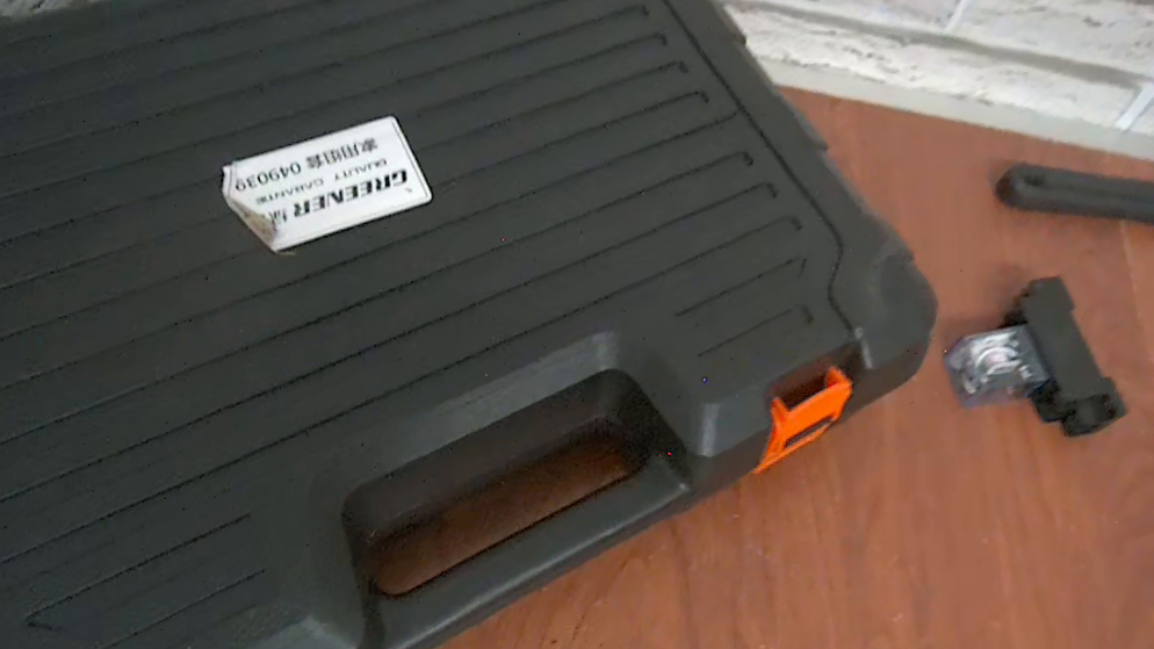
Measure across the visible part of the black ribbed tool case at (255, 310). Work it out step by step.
Actual size ≈ 26.9 cm
Edges: (88, 6), (439, 646)
Apparent size = √((439 − 88)² + (646 − 6)²) = 730 px
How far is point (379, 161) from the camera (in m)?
0.30
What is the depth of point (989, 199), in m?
0.44
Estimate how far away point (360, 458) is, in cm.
24.9
